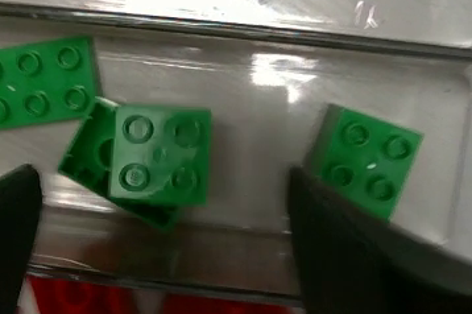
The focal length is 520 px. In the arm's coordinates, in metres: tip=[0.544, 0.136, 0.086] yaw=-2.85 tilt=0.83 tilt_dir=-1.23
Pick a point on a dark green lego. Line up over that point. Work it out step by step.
Dark green lego: at (162, 144)
Spot straight below the gripper: (173, 159)
Gap right in the image ≈ -0.005 m
Gap up in the image ≈ 0.006 m
Image right, in the arm's axes = (cos(yaw), sin(yaw)) = (cos(-2.85), sin(-2.85)) = (-0.958, -0.287)
Image up, in the arm's axes = (-sin(yaw), cos(yaw)) = (0.287, -0.958)
Move = gap right * image right + gap up * image up = -0.005 * (-0.958, -0.287) + 0.006 * (0.287, -0.958) = (0.007, -0.004) m
Goal = tip + move = (0.544, 0.136) + (0.007, -0.004) = (0.551, 0.132) m
Length of the move = sqrt(0.007^2 + (-0.004)^2) = 0.008 m
Lined up to begin with (within 0.02 m)? 0.008 < 0.02, so yes
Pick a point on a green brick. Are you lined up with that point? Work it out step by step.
Green brick: at (1, 89)
Spot straight below the gripper: (173, 159)
Gap right in the image ≈ -0.070 m
Gap up in the image ≈ 0.025 m
Image right, in the arm's axes = (cos(yaw), sin(yaw)) = (cos(-2.85), sin(-2.85)) = (-0.958, -0.287)
Image up, in the arm's axes = (-sin(yaw), cos(yaw)) = (0.287, -0.958)
Move = gap right * image right + gap up * image up = -0.070 * (-0.958, -0.287) + 0.025 * (0.287, -0.958) = (0.074, -0.004) m
Goal = tip + move = (0.544, 0.136) + (0.074, -0.004) = (0.618, 0.132) m
Length of the move = sqrt(0.074^2 + (-0.004)^2) = 0.074 m
Lined up (within 0.02 m)? 0.074 >= 0.02, so no
